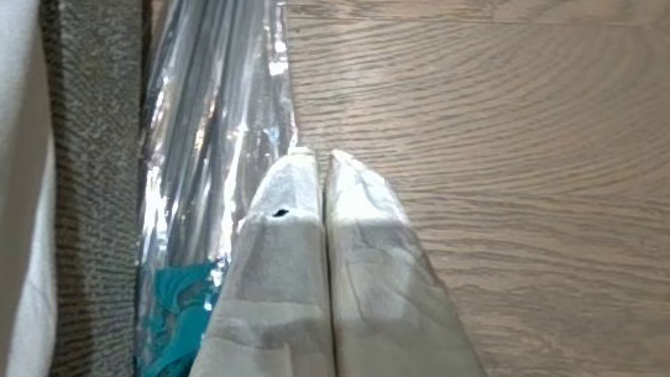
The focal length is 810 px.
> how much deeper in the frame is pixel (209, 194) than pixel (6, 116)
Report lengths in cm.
34.0 centimetres
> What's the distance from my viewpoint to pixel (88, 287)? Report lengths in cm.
34.2 centimetres
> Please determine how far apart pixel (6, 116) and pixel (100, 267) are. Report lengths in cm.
16.2 centimetres
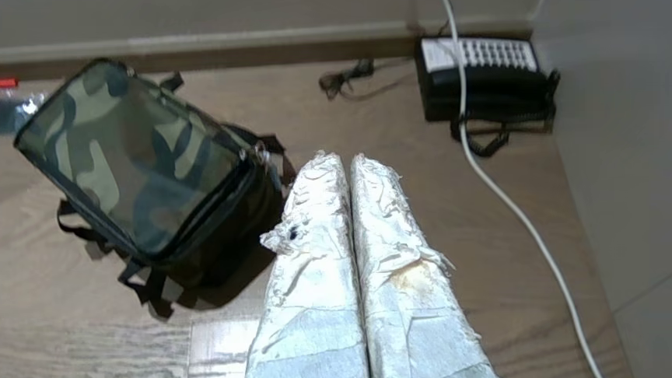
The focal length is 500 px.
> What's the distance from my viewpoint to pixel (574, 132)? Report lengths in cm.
81.2 centimetres
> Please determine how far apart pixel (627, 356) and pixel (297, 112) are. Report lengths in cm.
63.0 centimetres
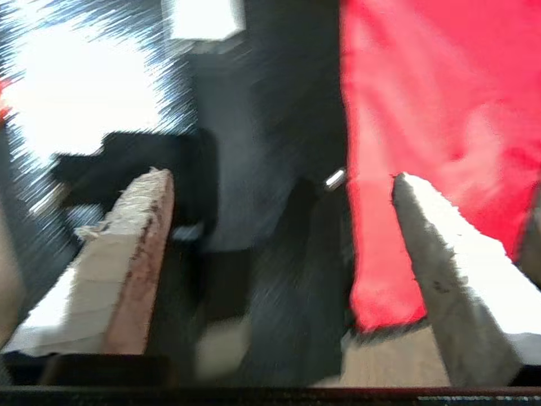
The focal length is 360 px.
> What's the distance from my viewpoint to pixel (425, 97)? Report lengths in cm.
24.2 centimetres
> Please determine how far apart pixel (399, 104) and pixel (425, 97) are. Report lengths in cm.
1.9 centimetres
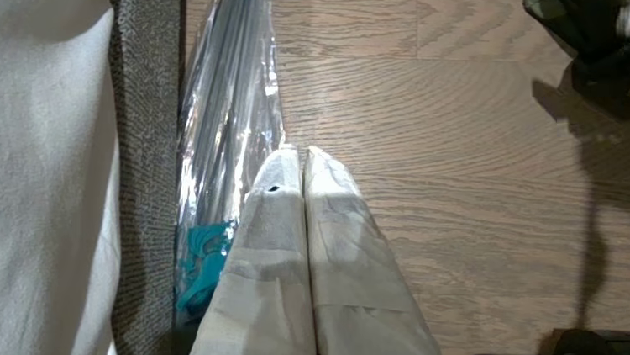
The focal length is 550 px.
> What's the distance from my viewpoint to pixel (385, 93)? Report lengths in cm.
63.2 centimetres
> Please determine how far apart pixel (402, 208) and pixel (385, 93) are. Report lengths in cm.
13.0 centimetres
